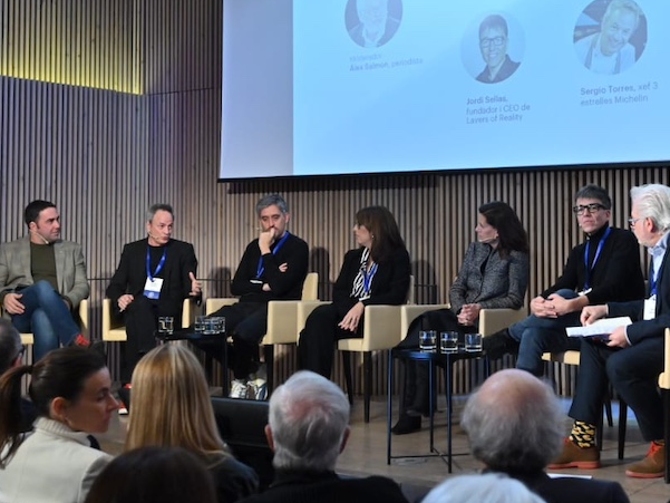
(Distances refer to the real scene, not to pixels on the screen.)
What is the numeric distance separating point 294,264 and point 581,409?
274 centimetres

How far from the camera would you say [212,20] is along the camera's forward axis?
28.7 feet

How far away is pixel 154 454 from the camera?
5.00ft

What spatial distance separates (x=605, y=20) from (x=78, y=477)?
187 inches

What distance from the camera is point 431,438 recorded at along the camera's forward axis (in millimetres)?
5325

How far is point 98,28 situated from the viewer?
903 cm

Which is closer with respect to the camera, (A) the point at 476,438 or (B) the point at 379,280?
(A) the point at 476,438

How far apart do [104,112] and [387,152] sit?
269cm

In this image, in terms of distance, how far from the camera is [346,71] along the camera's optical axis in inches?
300

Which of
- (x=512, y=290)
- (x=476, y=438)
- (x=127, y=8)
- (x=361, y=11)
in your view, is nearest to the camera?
(x=476, y=438)

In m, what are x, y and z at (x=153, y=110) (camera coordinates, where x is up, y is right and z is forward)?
(1.15, -1.48, 9.16)

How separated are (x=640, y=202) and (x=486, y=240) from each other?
1.45 meters

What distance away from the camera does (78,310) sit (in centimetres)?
775

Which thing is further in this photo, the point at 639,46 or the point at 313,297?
the point at 313,297

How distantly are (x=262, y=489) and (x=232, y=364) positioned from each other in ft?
13.5

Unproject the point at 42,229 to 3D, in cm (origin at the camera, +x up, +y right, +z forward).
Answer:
(15, -196, 764)

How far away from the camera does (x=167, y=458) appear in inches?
59.4

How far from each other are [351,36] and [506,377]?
5622 millimetres

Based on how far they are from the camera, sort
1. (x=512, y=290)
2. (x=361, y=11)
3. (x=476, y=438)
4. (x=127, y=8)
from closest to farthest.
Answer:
1. (x=476, y=438)
2. (x=512, y=290)
3. (x=361, y=11)
4. (x=127, y=8)

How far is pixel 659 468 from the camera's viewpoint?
463cm

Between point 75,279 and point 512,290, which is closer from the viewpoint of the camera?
point 512,290

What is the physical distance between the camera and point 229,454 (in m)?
2.75

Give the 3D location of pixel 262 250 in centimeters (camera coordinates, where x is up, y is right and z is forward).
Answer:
(1, -48, 743)
